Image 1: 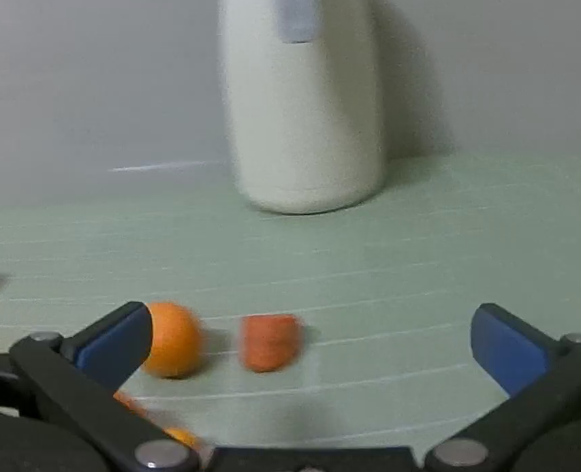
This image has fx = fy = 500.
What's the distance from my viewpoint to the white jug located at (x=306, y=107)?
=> 37 centimetres
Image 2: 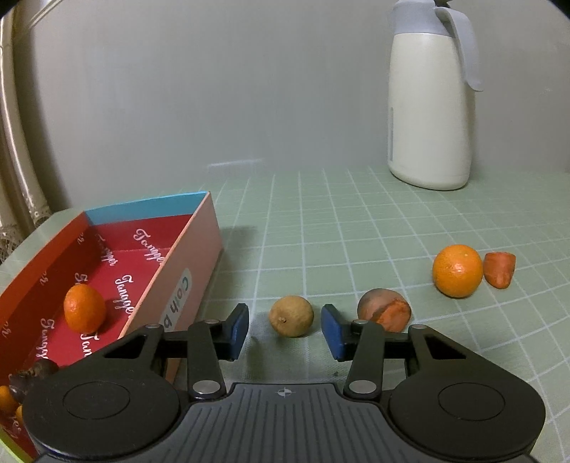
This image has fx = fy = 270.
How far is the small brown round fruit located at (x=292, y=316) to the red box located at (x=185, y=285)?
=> 7 centimetres
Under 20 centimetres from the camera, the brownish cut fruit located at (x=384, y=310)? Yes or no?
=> Yes
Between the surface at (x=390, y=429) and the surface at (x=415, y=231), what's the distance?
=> 23 centimetres
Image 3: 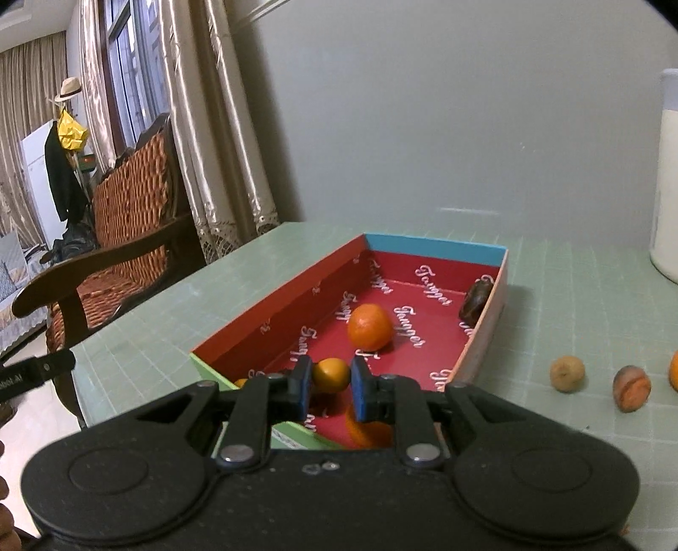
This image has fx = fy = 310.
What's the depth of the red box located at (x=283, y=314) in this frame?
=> 28 centimetres
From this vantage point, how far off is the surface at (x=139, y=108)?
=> 151 centimetres
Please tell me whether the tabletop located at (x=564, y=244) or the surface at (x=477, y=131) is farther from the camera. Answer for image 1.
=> The surface at (x=477, y=131)
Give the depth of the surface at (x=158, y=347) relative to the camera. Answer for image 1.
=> 23 centimetres
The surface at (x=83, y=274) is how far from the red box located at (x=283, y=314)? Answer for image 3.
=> 60 centimetres
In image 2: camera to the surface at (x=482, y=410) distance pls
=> 4 centimetres
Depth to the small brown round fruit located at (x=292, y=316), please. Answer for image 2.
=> 15 centimetres
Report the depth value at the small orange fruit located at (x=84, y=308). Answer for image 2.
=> 15 centimetres
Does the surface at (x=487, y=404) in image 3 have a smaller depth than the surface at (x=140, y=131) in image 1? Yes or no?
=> Yes
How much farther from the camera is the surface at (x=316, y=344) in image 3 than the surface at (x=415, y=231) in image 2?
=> 5 centimetres
